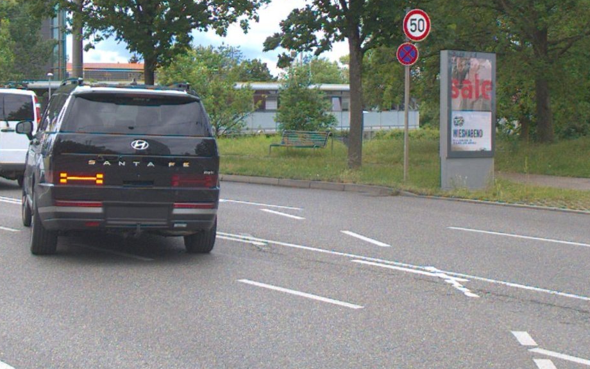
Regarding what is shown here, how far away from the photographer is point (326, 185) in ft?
69.5

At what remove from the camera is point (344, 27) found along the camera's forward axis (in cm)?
2303

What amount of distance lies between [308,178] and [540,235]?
9.11 meters

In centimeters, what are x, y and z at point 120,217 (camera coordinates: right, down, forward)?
(-159, 29, 939)

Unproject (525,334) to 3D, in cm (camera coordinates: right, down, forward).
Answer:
(156, 96, 724)

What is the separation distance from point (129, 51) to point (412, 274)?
19.3 m

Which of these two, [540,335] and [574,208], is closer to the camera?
[540,335]

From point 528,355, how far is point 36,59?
6306 centimetres

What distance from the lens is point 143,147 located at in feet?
30.5

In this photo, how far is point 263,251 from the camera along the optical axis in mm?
11439

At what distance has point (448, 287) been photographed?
9.31 meters

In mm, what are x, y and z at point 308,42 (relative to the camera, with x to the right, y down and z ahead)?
(319, -3173, 24112)

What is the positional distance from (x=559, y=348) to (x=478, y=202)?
11.4 meters

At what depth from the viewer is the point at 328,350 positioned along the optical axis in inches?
263

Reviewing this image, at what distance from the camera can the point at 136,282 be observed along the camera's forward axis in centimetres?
906

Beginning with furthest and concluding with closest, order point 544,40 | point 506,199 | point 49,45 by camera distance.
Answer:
point 49,45, point 544,40, point 506,199

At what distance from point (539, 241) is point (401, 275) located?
3458 millimetres

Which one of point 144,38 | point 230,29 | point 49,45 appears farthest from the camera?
point 49,45

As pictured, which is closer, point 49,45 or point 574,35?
point 574,35

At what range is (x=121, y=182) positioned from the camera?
9.38m

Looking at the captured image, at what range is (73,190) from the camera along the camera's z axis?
30.7ft

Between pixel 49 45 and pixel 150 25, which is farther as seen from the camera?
pixel 49 45

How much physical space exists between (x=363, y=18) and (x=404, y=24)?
2822 millimetres
